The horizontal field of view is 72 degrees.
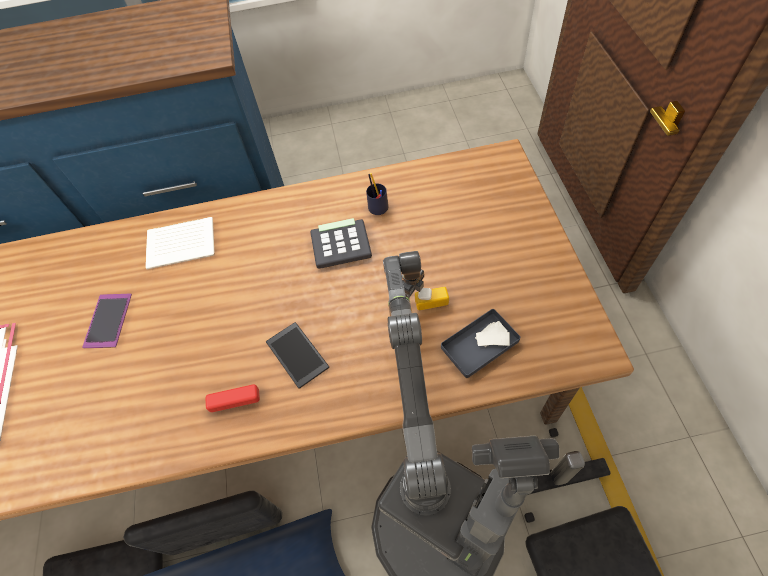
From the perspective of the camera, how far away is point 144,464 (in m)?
1.84

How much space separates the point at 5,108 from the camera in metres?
2.09

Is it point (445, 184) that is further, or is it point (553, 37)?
point (553, 37)

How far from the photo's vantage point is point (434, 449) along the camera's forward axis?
5.052ft

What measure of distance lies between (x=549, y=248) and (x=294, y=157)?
2.17 meters

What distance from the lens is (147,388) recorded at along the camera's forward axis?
199.6cm

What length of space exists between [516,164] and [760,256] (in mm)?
1064

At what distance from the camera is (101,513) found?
8.363ft

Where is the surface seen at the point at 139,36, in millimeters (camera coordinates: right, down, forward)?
(-1063, -1094, 2290)

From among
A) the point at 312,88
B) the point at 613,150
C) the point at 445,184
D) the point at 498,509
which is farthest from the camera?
the point at 312,88

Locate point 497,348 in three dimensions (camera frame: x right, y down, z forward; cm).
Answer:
(42.7, 22.7, 198.0)

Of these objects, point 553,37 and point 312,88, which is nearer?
point 553,37

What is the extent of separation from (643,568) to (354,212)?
191.1 centimetres

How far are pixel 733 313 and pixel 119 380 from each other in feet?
8.57

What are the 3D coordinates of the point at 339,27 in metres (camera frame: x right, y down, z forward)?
(-0.297, -1.737, 3.512)

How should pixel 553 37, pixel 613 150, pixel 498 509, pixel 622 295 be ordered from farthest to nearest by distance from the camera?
pixel 553 37 → pixel 622 295 → pixel 613 150 → pixel 498 509

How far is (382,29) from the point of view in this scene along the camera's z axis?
11.767 feet

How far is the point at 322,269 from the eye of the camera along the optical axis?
7.316 ft

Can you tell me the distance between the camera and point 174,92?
2209 mm

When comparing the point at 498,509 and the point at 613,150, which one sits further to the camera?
the point at 613,150

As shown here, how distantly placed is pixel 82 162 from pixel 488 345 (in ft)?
6.42

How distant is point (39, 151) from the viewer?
230.9 cm

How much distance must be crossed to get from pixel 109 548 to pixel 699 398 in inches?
113.48
